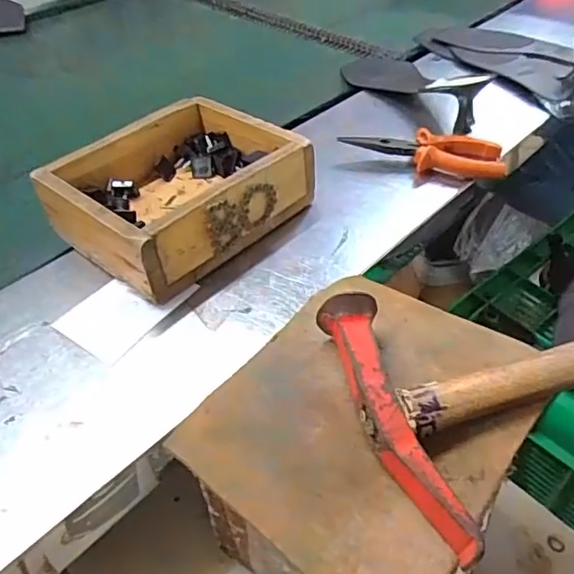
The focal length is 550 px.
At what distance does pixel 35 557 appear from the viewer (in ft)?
0.961

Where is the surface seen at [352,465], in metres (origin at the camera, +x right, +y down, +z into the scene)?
(0.034, 0.092, 0.281)

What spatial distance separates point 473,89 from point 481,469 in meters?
0.402

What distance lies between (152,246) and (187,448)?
0.146 metres

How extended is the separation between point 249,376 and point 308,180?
21.0 cm

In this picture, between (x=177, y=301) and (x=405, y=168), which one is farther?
(x=405, y=168)

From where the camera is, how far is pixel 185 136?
1.722 feet

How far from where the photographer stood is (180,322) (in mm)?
403

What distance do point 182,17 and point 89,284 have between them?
2.198 feet

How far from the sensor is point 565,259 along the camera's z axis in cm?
75.6

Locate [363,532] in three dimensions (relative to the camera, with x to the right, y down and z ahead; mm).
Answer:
(36, 115, 257)

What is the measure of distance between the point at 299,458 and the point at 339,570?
5.7 centimetres

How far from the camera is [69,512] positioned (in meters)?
0.308

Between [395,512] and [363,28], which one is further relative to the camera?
[363,28]

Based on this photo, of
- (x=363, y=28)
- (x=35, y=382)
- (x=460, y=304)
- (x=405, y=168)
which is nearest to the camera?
(x=35, y=382)

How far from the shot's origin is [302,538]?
26.0 cm

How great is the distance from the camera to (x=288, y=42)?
0.840m

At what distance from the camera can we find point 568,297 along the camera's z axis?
68.9 centimetres

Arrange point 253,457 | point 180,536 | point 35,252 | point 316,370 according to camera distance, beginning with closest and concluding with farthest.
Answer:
point 253,457 → point 316,370 → point 180,536 → point 35,252

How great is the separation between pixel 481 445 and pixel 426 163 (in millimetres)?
301

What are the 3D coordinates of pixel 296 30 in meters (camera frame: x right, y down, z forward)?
(0.014, -0.391, 0.839)

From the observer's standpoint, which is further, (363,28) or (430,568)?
(363,28)

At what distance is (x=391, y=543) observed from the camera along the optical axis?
0.255 m
